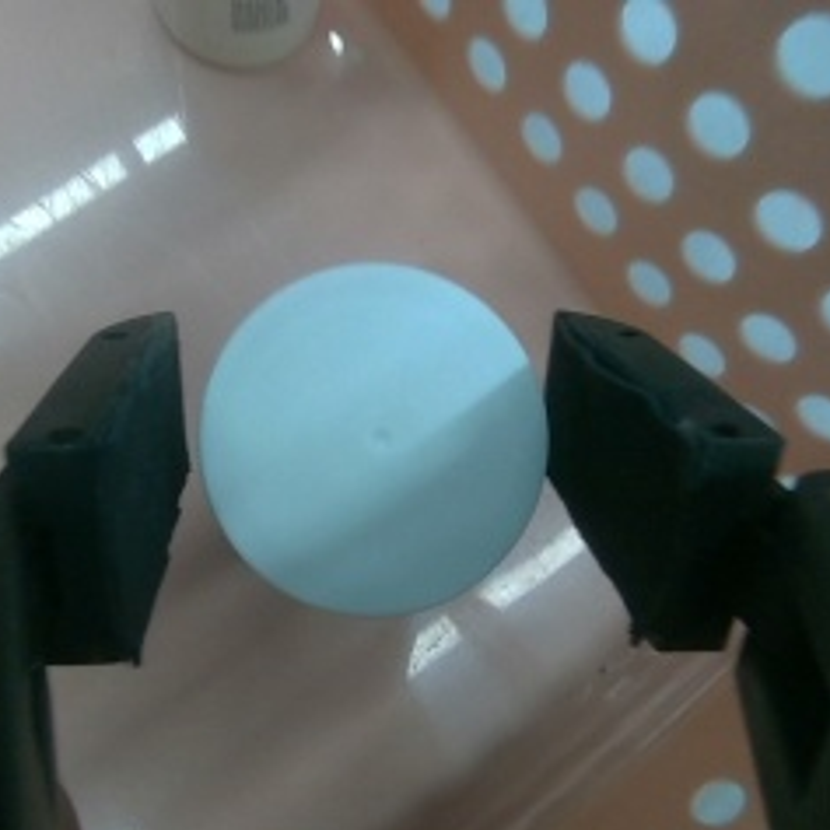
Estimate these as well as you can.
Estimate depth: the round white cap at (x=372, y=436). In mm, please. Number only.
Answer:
86
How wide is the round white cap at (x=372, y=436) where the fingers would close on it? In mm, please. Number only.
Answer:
38
